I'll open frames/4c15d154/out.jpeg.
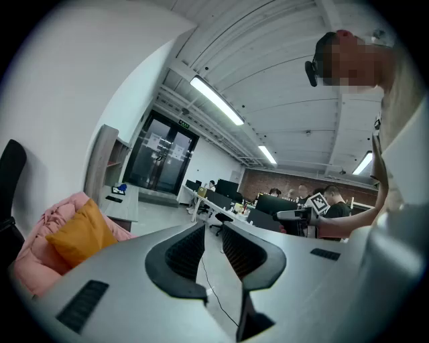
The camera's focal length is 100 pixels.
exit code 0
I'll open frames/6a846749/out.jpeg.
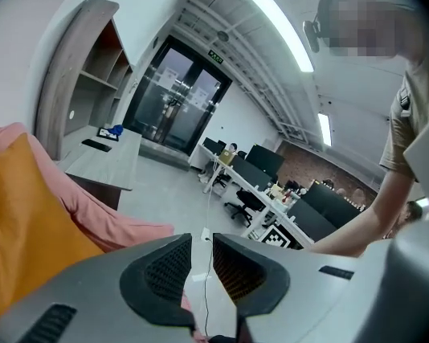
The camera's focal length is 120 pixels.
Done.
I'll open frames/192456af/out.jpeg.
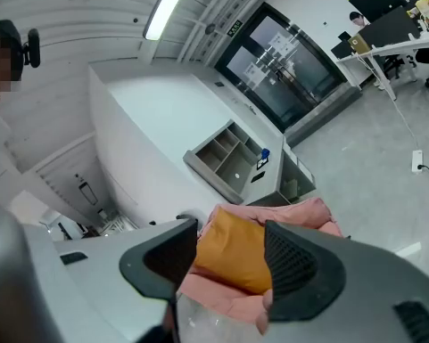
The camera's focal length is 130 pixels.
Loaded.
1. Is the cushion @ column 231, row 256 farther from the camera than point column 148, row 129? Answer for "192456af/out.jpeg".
Nope.
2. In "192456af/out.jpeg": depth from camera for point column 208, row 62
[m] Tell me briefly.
Roughly 2.42 m.
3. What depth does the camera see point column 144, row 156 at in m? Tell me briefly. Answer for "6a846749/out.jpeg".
Somewhere near 2.40 m.
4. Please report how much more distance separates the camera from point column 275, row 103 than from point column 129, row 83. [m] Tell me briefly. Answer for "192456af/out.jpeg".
The gap is 1.52 m.
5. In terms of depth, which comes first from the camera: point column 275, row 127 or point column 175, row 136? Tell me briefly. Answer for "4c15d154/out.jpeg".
Looks like point column 275, row 127.
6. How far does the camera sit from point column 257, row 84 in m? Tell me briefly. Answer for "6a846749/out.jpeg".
Point column 257, row 84 sits about 2.75 m away.
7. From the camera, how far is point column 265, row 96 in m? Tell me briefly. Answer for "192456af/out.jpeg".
Somewhere near 2.68 m.
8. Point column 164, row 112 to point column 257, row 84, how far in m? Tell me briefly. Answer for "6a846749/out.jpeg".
Somewhere around 2.46 m.
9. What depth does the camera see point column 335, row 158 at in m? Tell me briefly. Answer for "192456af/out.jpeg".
That's 1.32 m.
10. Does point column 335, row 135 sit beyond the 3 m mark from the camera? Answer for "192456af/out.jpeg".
Nope.
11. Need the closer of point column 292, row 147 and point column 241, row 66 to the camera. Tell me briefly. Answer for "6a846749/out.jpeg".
Point column 241, row 66 is in front.
